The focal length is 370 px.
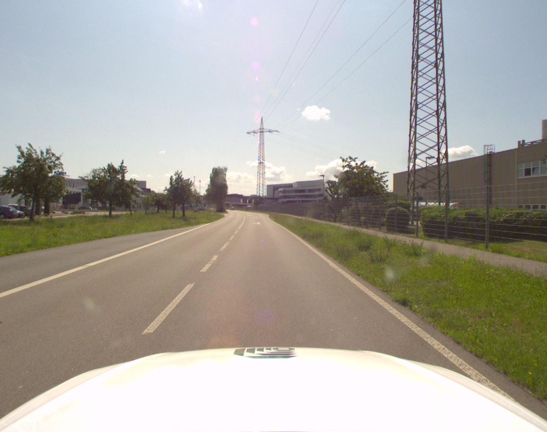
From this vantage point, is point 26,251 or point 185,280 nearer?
point 185,280

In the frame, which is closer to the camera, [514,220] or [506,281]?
[506,281]

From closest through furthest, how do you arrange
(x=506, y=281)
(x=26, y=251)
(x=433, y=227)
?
(x=506, y=281), (x=26, y=251), (x=433, y=227)

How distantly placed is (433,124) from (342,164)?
1025cm

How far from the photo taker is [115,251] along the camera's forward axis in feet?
44.9

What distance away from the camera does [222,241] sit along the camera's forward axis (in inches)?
677

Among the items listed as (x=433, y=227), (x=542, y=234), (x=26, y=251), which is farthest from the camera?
(x=433, y=227)

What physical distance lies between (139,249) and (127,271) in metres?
5.39

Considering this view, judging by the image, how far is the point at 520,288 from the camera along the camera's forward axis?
628 centimetres

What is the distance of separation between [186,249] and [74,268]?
4.84 m

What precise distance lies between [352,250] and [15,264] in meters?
9.72

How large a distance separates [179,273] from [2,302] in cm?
352

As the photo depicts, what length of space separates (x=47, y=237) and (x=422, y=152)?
107 ft

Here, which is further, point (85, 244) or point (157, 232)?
point (157, 232)

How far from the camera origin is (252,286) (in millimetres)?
7329

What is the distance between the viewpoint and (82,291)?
7052 mm

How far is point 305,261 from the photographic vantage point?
1057 centimetres

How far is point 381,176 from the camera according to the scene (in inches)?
1256

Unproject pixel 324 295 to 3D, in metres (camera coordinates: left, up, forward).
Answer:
(-0.86, -1.37, 6.58)

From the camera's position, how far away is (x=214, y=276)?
27.4 feet

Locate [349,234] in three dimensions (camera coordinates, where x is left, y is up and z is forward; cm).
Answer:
(-331, -81, 1658)

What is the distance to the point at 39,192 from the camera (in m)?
24.5

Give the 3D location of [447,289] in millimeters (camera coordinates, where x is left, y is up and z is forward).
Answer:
(-2953, -1237, 6541)
